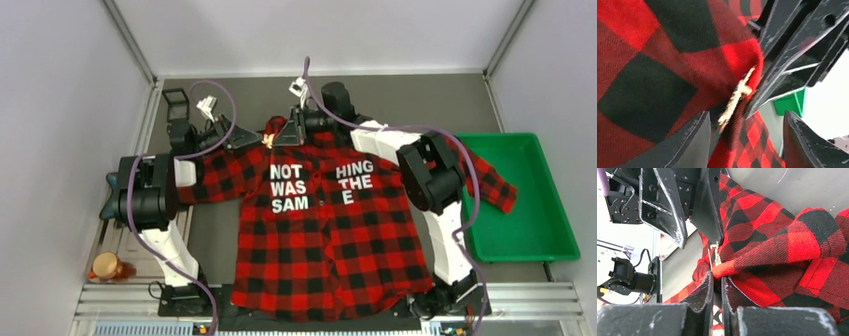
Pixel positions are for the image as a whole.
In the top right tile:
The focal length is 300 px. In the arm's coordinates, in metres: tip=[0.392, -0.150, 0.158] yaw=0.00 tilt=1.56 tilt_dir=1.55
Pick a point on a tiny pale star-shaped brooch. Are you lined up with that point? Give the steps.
Tiny pale star-shaped brooch: at (737, 96)
Going straight down, the gripper lands at: (632, 146)
Error right in the image ≈ 0.006 m
Error up in the image ≈ 0.020 m
Image right, in the arm's axes = (cos(yaw), sin(yaw)) = (cos(0.00), sin(0.00)) = (1.000, 0.000)
Image up, in the arm's axes = (-sin(yaw), cos(yaw)) = (0.000, 1.000)
Move = error right · image right + error up · image up = 0.006 · (1.000, 0.000) + 0.020 · (0.000, 1.000) = (0.006, 0.020) m
Target = tip + move = (0.392, -0.150) + (0.006, 0.020) = (0.398, -0.130) m
Distance to move = √(0.006² + 0.020²) = 0.021 m
Lined up (within 0.02 m)? 0.021 ≥ 0.02, so no
